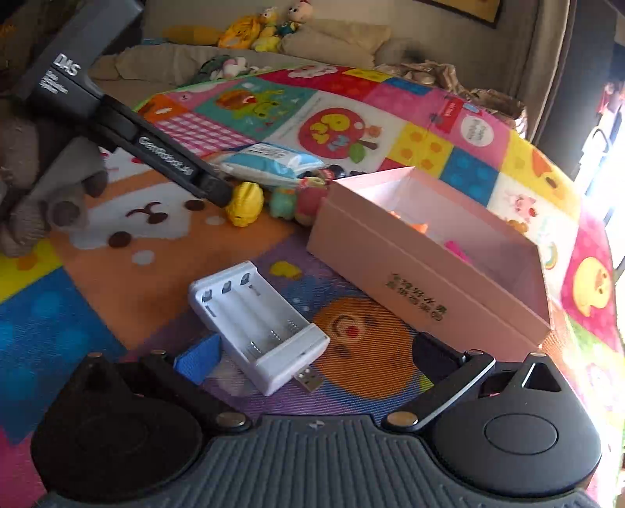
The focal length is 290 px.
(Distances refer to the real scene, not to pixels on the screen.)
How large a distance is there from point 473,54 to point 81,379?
1.538 metres

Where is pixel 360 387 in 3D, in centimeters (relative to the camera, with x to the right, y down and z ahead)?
(2.6, 7.3, 16.2)

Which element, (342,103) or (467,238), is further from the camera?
(342,103)

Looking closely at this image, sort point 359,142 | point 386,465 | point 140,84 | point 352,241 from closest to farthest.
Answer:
1. point 386,465
2. point 352,241
3. point 359,142
4. point 140,84

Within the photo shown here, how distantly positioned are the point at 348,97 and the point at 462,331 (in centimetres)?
51.7

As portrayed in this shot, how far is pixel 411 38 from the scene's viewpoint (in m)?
1.006

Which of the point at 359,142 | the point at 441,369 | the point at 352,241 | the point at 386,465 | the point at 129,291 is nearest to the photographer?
the point at 386,465

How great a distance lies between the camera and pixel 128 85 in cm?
126.9

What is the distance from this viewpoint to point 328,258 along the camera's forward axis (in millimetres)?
242

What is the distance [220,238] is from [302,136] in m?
0.340

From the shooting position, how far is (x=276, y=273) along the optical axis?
22.2cm

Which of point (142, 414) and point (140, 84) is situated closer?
point (142, 414)

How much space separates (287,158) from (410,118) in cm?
33.0

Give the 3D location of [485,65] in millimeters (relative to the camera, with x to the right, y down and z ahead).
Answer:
(771, -909, 927)

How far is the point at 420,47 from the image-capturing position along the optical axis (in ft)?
3.243

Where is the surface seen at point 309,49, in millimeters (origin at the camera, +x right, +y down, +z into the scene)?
(-28, -988, 1075)

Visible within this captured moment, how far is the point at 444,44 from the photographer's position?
0.959 metres

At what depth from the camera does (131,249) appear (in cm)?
19.4

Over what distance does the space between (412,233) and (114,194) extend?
28.4 cm

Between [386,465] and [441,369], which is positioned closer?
[386,465]

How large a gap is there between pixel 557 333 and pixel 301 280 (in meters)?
0.332

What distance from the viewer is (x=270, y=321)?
0.142m

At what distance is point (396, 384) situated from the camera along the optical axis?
0.171m
